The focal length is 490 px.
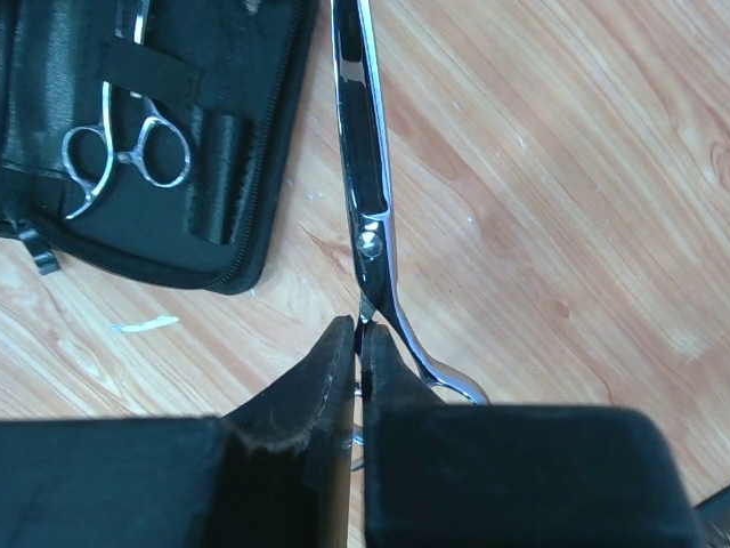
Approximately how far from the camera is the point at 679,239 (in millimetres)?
222

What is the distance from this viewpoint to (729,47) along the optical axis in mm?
201

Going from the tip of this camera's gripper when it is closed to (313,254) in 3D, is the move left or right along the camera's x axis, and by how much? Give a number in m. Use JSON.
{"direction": "left", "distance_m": 0.023}

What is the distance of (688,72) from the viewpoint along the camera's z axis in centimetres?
20.4

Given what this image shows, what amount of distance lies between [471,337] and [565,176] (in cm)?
8.6

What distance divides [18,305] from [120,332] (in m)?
0.049

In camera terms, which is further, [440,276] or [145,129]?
[440,276]

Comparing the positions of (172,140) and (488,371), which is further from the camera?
(488,371)

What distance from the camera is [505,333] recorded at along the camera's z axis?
0.772 ft

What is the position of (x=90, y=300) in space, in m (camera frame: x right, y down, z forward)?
(-0.130, 0.013, 0.236)

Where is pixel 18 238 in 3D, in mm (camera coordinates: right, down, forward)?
(-156, -16, 224)

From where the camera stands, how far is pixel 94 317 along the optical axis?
23.8 cm

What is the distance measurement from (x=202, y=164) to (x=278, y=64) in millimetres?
52

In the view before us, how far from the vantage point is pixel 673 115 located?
208 millimetres

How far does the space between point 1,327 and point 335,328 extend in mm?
198

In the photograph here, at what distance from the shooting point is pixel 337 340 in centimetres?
12.2

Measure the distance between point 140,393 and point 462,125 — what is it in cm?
20.2

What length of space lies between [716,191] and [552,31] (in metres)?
0.105

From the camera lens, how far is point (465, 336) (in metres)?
0.236

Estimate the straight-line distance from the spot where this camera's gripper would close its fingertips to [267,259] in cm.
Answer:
9.4

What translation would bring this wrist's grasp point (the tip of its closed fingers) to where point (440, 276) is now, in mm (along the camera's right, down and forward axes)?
(37, -16, 80)

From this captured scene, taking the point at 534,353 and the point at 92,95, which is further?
the point at 534,353

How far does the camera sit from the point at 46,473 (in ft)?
0.105

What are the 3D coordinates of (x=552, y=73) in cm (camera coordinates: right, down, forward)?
(8.1, -8.6, 20.6)

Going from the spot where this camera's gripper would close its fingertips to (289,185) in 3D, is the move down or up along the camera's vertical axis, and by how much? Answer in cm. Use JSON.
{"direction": "up", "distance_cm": 5.7}
